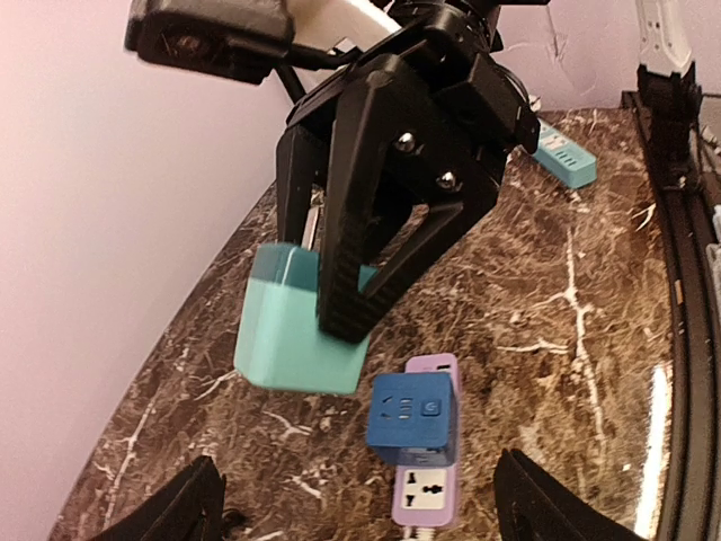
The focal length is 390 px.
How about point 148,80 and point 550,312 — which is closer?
point 550,312

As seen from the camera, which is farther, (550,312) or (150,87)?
(150,87)

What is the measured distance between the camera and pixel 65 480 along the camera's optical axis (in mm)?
456

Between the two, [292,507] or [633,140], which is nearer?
[292,507]

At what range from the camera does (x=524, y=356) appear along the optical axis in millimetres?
342

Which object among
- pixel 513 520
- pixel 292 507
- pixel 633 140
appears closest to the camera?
pixel 513 520

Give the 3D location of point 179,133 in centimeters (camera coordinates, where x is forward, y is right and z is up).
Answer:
(64.7, -32.3, 26.0)

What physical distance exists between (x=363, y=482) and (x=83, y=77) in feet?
2.297

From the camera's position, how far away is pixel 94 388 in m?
0.523

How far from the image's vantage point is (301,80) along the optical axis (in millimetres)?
877

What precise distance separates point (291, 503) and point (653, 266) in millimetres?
454

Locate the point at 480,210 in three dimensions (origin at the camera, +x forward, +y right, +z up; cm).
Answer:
(13.0, 4.5, 2.2)

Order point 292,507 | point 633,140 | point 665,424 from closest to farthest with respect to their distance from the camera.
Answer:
point 665,424
point 292,507
point 633,140

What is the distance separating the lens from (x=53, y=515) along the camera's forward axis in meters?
0.423

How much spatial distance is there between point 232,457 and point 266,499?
7.2cm

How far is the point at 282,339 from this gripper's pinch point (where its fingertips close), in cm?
4.5

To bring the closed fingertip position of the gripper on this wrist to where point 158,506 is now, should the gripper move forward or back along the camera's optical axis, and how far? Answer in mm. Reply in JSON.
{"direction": "back", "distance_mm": 30}

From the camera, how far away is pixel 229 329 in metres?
0.543

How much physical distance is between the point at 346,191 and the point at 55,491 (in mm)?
707

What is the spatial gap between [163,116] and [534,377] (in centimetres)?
70.5

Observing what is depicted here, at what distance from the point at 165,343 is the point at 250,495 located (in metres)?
0.333

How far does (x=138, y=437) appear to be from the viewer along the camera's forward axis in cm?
46.6

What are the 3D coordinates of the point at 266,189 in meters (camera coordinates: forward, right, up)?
(0.844, -0.191, 0.185)

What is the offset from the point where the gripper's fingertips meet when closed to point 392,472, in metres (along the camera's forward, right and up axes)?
(0.227, 0.035, -0.129)

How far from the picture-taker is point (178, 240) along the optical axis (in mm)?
665

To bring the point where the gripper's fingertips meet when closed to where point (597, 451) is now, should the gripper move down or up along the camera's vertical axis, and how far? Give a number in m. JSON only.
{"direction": "down", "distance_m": 0.095}

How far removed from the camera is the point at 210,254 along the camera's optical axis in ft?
2.385
